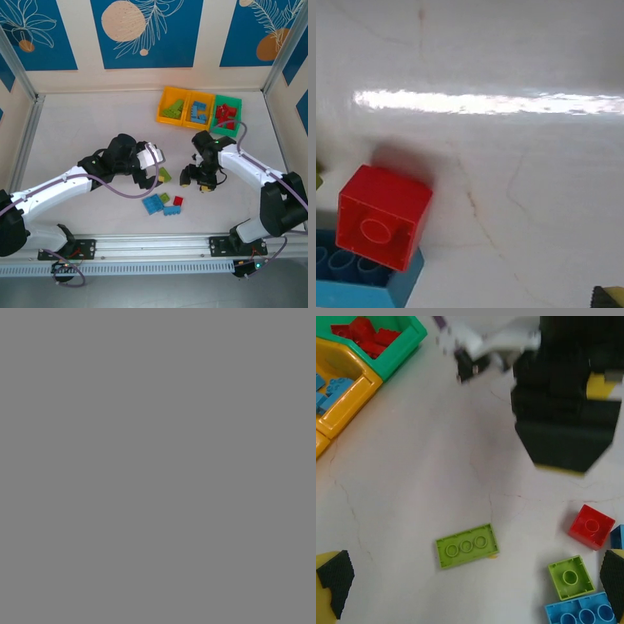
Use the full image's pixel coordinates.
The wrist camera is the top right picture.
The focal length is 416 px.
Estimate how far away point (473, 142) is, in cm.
15.2
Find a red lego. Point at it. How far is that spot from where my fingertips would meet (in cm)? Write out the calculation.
Where the fingertips would meet: at (450, 303), depth: about 9.4 cm
Red lego: at (385, 216), depth: about 16.0 cm
Ahead = object depth - fingertip depth = 16.0 - 9.4 = 6.6 cm
Right of the fingertips: about -2.4 cm
Down from the fingertips: about -1.0 cm
Straight-line distance = sqrt(ahead^2 + right^2 + down^2) = sqrt(6.6^2 + (-2.4)^2 + (-1.0)^2) = 7.1 cm
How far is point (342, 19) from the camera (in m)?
0.140
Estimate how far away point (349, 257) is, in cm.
19.4
